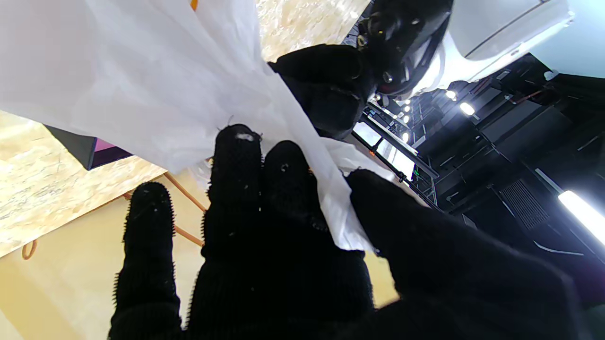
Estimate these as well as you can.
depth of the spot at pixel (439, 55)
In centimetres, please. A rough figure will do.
~19cm

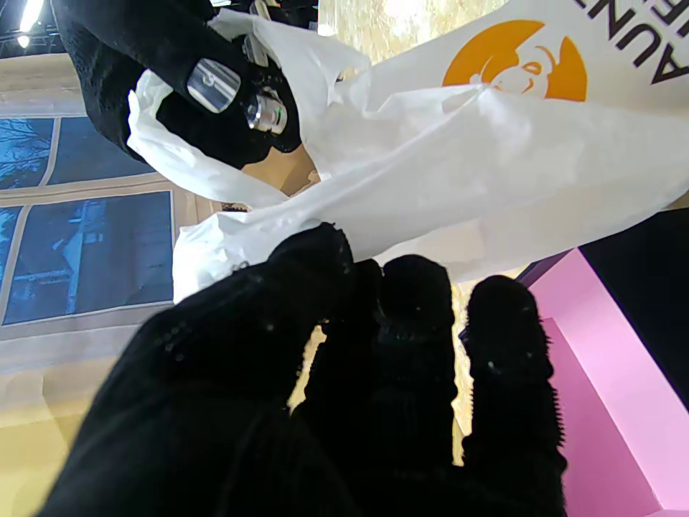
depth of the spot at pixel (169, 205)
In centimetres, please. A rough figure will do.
~65cm

